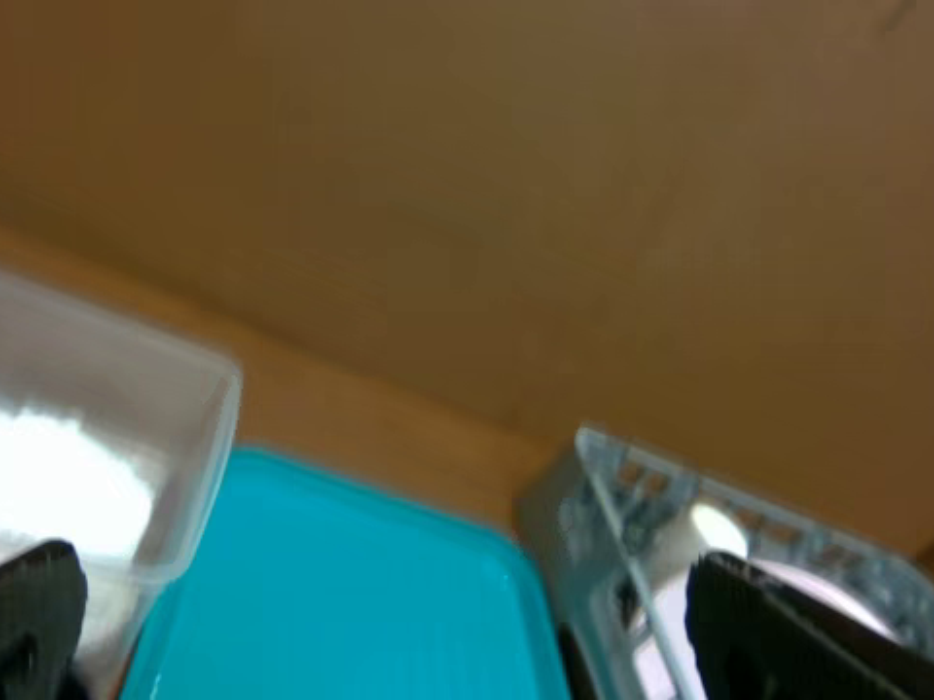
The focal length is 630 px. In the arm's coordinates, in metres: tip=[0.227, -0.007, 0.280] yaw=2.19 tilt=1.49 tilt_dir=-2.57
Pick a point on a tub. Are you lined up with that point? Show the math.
Tub: pixel (59, 391)
Spot straight below the gripper: below the picture
Error right in the picture ≈ -0.124 m
Error up in the picture ≈ 0.293 m
Picture right, in the arm's axes = (cos(yaw), sin(yaw)) = (cos(2.19), sin(2.19)) = (-0.580, 0.814)
Picture up, in the arm's axes = (-sin(yaw), cos(yaw)) = (-0.814, -0.580)
Move = error right * picture right + error up * picture up = -0.124 * (-0.580, 0.814) + 0.293 * (-0.814, -0.580) = (-0.167, -0.271) m
Goal = tip + move = (0.227, -0.007) + (-0.167, -0.271) = (0.060, -0.278) m
Length of the move = sqrt((-0.167)^2 + (-0.271)^2) = 0.318 m
Lined up (within 0.02 m)? 0.318 >= 0.02, so no
